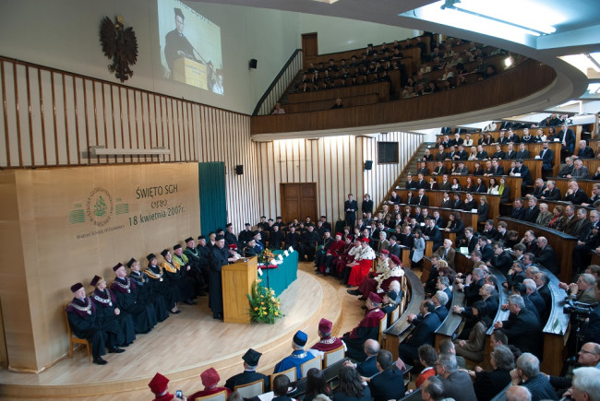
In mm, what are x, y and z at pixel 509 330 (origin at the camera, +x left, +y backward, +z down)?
(-2153, -3920, 1340)

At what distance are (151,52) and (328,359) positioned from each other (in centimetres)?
719

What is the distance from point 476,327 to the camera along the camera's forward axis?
4.27m

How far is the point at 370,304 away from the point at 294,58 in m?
12.7

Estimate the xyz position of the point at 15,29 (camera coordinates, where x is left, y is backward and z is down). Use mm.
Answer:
(4019, -5371, -2410)

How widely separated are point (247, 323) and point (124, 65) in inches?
211

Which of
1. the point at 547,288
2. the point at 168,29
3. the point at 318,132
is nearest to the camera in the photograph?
the point at 547,288

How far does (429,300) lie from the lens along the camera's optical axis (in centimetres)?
484

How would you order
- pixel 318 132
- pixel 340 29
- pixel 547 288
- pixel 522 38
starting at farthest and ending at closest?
pixel 340 29
pixel 318 132
pixel 547 288
pixel 522 38

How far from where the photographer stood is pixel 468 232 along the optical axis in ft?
25.1

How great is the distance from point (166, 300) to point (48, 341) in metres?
1.91

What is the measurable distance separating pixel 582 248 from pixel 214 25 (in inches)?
389

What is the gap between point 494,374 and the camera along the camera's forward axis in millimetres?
3180

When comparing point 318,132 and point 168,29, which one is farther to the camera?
point 318,132

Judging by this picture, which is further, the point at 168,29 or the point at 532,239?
the point at 168,29

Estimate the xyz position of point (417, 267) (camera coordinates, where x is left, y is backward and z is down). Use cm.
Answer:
(-282, -913, 162)

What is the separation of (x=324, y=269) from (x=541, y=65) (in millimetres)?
6226

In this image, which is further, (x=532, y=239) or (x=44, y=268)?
(x=532, y=239)

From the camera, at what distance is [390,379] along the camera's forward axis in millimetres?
3359

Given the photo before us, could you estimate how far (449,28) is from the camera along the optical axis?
3537mm

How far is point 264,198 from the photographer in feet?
43.6

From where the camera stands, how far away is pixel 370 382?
136 inches

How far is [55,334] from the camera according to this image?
5.36 metres
